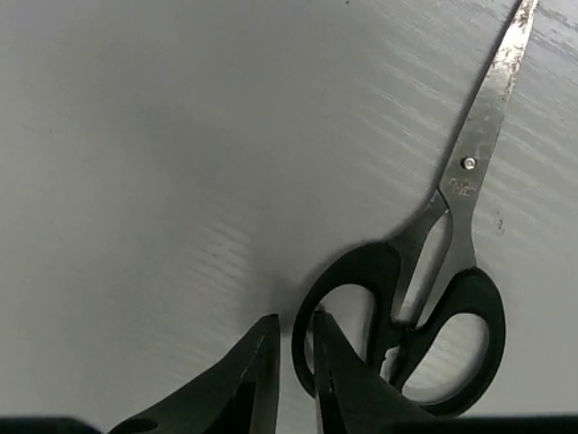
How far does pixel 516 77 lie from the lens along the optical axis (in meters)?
0.121

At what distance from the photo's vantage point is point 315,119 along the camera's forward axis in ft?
0.422

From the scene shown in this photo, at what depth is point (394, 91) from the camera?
125 mm

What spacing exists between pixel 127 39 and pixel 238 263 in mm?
62

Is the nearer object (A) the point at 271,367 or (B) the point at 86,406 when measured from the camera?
(A) the point at 271,367

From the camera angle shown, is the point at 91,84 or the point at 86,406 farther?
the point at 86,406

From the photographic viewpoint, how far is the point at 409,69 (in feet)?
0.402

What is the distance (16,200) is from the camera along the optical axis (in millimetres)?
144

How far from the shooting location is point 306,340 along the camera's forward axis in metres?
0.148

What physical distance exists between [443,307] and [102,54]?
0.351ft

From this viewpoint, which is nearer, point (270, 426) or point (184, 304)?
point (270, 426)

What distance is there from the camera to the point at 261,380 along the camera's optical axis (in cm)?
10.1

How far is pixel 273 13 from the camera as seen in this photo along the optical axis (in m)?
0.122

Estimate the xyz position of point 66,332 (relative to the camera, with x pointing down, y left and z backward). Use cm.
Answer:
(3.5, 6.6, -15.7)

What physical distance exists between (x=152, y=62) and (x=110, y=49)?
1.0 centimetres

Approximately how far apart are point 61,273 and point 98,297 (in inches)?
0.47

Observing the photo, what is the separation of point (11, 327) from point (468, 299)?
0.134m

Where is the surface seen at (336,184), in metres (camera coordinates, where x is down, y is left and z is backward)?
(-0.008, -0.012, -0.134)

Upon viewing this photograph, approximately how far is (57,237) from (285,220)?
0.207 ft

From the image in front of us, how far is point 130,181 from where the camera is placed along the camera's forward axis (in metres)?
0.139

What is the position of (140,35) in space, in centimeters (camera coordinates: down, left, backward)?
(-4.2, 3.4, -12.6)
